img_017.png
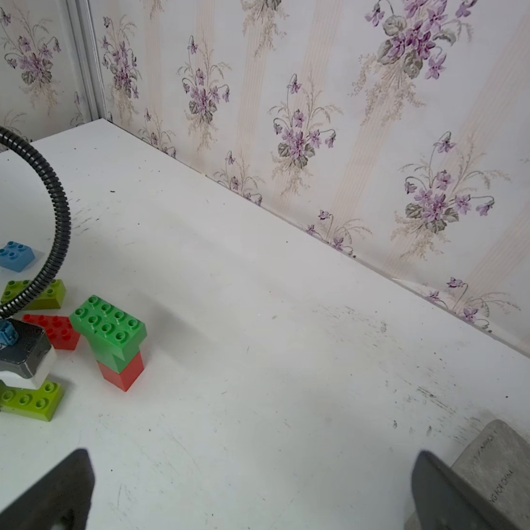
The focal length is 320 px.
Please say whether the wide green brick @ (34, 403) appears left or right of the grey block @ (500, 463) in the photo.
left

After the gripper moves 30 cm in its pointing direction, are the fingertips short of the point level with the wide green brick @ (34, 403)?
no

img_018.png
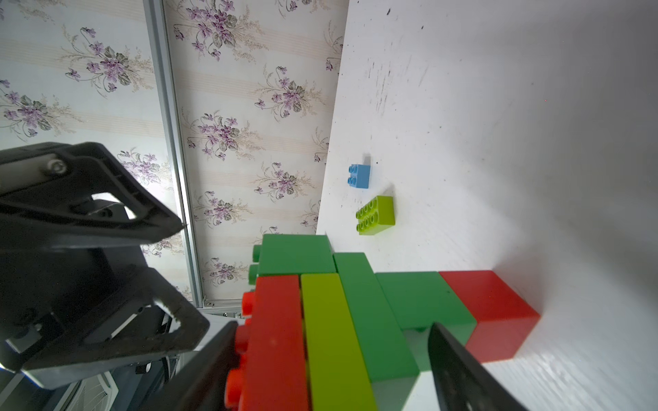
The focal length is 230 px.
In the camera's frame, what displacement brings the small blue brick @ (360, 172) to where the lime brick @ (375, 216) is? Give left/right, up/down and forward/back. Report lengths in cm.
0.9 to the right / 5.3 down / 6.3 back

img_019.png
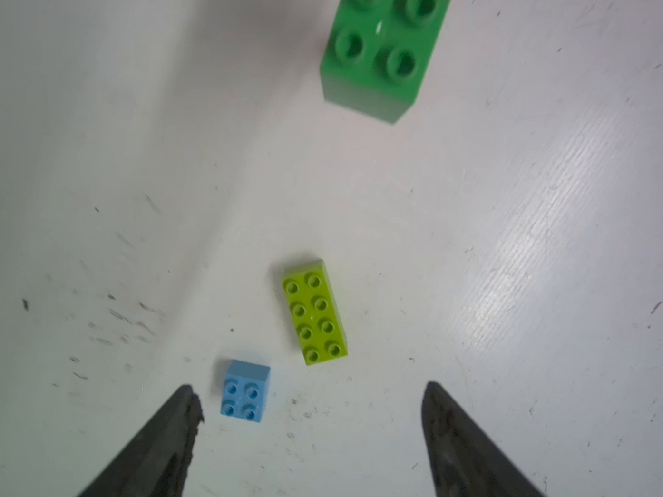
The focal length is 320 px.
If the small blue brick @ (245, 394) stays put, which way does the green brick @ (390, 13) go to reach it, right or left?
left

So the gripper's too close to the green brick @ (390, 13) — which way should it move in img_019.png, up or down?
down

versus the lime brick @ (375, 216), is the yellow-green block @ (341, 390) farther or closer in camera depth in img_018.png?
closer

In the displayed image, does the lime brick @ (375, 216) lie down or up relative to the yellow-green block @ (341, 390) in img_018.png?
up

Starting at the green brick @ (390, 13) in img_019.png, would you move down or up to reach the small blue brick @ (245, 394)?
down

